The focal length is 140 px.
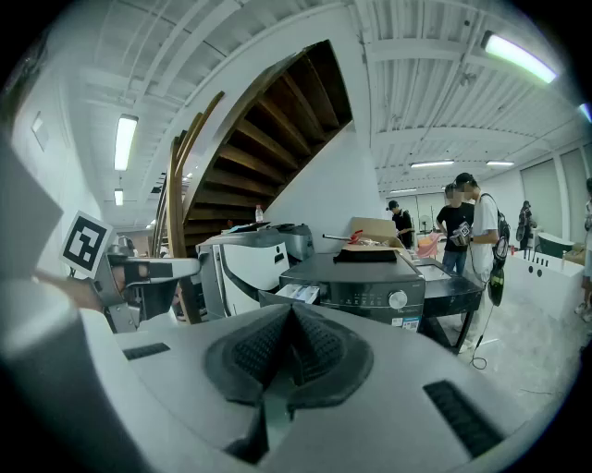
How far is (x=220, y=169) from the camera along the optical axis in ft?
4.27

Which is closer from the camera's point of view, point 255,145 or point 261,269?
point 261,269

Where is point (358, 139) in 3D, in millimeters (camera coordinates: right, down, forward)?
(908, -1349, 1681)

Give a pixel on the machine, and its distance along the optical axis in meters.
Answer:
(371, 282), 0.436 meters

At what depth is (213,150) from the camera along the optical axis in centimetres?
98.3

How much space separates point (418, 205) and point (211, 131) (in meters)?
7.51

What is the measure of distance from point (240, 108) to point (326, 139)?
4.235ft

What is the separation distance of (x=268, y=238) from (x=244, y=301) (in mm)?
457

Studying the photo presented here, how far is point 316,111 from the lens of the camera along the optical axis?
4.305 ft

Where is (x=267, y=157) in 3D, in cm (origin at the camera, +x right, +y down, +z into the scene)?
(-31.8, -89.8, 150.5)

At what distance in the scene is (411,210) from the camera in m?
5.17

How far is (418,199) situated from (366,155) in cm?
538.5

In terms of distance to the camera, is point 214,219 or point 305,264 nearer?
point 305,264

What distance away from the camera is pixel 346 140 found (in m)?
1.71

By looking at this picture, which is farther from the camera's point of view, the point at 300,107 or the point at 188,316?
the point at 188,316

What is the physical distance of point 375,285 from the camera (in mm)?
428

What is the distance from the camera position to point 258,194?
1.92 m

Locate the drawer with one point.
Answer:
[293, 295]

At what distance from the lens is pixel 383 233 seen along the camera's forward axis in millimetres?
1515
